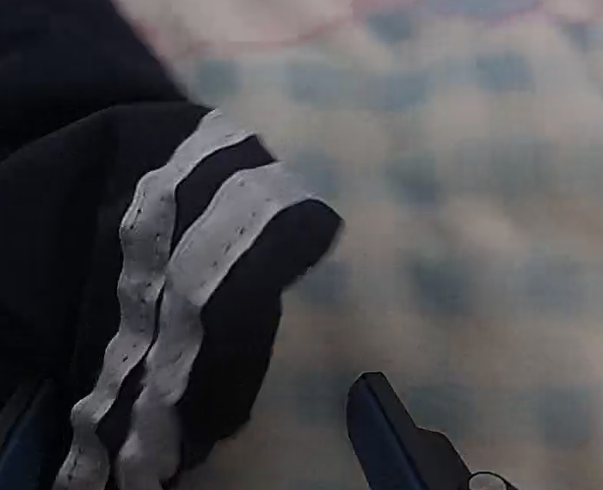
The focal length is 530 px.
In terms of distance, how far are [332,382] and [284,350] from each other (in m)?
0.014

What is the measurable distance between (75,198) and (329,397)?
0.243ft

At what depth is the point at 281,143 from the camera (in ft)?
0.467

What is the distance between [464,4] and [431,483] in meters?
0.136

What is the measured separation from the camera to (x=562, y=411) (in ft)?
0.351

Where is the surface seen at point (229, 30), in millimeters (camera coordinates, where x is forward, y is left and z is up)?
(163, 22, 71)

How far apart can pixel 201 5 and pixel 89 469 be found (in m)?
0.153

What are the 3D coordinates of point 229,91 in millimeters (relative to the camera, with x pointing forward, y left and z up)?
(152, 21, 46)

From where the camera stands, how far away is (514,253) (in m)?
0.118

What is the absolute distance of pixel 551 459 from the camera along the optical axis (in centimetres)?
10.5

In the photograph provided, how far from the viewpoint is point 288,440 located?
0.121 meters

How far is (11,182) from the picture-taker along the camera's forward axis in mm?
101

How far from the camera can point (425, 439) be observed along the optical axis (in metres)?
0.090

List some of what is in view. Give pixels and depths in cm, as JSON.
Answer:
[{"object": "blanket", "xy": [589, 200], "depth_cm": 11.6}]

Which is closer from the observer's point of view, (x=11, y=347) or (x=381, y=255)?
(x=11, y=347)

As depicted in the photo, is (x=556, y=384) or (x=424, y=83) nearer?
(x=556, y=384)

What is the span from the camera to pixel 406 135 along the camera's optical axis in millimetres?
136

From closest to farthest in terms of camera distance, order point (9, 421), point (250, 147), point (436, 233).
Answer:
point (9, 421)
point (250, 147)
point (436, 233)
